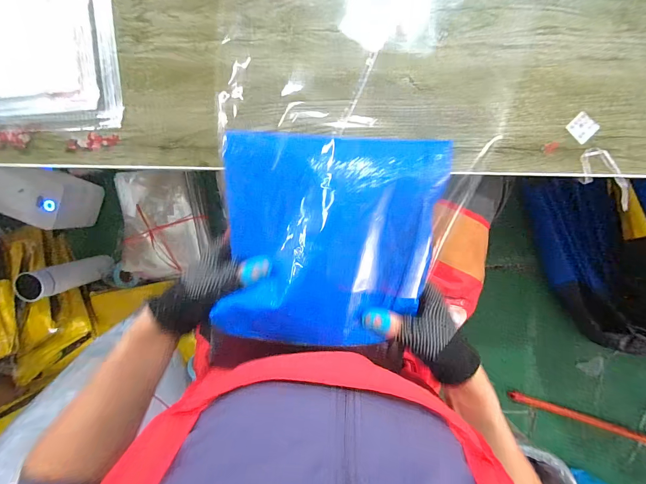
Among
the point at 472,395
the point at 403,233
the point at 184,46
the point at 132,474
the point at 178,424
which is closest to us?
the point at 132,474

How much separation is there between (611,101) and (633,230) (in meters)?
0.304

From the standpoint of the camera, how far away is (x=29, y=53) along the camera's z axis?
50.4 cm

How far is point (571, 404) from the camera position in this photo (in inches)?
35.72

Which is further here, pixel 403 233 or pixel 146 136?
pixel 146 136

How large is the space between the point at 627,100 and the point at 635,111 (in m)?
0.017

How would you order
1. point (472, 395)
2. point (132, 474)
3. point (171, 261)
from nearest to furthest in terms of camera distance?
1. point (132, 474)
2. point (472, 395)
3. point (171, 261)

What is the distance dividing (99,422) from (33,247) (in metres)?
0.691

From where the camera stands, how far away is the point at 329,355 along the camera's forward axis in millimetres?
304

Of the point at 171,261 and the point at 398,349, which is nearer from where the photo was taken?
the point at 398,349

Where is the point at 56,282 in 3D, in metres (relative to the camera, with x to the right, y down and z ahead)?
(-0.601, 0.092, 0.698)

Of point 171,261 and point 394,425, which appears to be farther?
point 171,261

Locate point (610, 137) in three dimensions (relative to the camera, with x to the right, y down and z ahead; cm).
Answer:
(34.5, -12.5, 37.1)

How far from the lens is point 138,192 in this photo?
786mm

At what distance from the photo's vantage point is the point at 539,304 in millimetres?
829

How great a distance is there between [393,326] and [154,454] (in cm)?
20.7

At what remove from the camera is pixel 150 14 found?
36.7 cm

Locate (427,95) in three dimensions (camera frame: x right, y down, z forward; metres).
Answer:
(0.125, -0.177, 0.372)

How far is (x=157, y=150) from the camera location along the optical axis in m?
0.390

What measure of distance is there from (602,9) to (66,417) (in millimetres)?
712

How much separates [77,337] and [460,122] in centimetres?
93.2

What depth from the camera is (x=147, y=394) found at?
31.5 cm

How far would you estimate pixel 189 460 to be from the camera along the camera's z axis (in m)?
0.187
